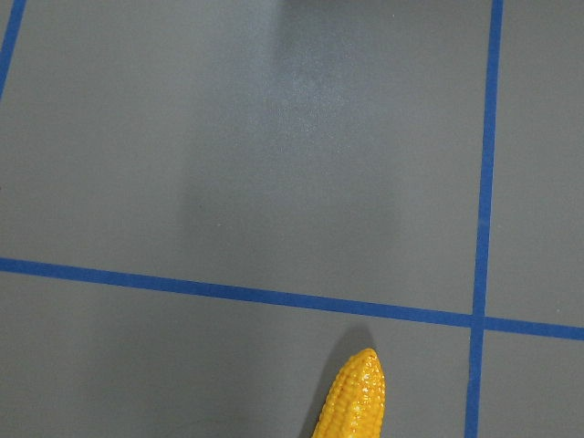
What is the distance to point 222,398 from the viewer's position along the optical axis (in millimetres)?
311

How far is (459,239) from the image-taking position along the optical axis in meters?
0.337

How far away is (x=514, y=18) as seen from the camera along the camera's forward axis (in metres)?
0.365

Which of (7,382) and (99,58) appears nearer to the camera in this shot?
(7,382)

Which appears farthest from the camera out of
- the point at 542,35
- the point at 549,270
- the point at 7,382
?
the point at 542,35

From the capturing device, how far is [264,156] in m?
0.338

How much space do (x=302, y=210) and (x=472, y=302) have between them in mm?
152

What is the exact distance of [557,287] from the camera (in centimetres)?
33.6

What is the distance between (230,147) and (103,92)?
0.364 ft

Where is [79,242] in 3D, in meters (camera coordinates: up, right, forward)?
(-0.019, -0.162, 0.321)

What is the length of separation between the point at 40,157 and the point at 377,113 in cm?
27.0

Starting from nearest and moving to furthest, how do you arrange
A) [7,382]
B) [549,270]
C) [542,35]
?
[7,382]
[549,270]
[542,35]

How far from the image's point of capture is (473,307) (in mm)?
330

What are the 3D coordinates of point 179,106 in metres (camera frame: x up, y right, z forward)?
(0.090, -0.091, 0.339)

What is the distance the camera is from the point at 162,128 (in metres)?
0.336

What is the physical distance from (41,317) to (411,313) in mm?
280

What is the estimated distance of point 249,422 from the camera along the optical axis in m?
0.310

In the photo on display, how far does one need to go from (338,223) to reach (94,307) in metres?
0.197

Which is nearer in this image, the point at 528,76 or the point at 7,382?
the point at 7,382

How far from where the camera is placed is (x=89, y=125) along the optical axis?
1.094 feet

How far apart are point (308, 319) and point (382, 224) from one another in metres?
0.095

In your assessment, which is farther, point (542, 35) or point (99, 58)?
point (542, 35)

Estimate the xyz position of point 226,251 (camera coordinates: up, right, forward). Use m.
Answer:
(-0.026, -0.051, 0.326)
